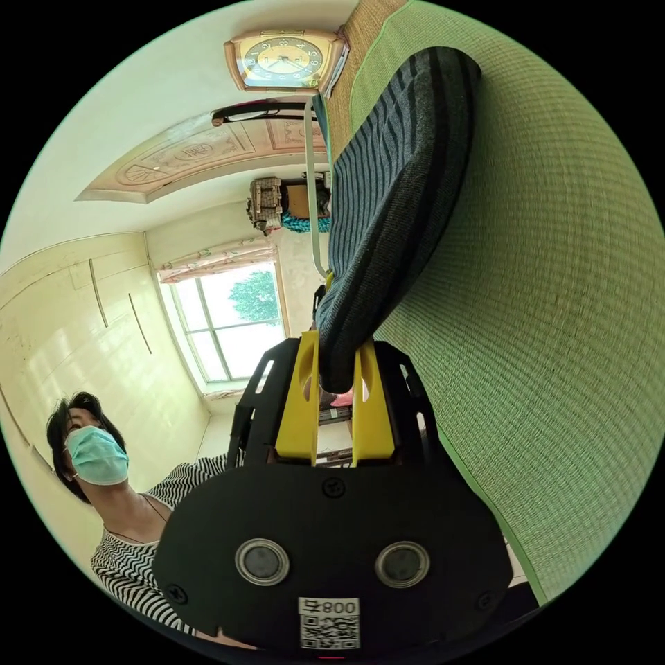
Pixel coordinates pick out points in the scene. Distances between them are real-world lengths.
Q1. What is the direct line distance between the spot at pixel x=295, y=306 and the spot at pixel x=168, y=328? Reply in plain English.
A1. Roughly 194 cm in a straight line.

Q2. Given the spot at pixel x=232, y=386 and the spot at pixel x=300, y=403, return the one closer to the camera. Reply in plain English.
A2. The nearer one is the spot at pixel x=300, y=403.

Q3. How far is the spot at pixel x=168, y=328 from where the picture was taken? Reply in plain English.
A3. The camera is 220 cm from the spot at pixel x=168, y=328.

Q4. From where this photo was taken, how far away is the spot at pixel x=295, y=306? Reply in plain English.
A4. That's 237 cm.

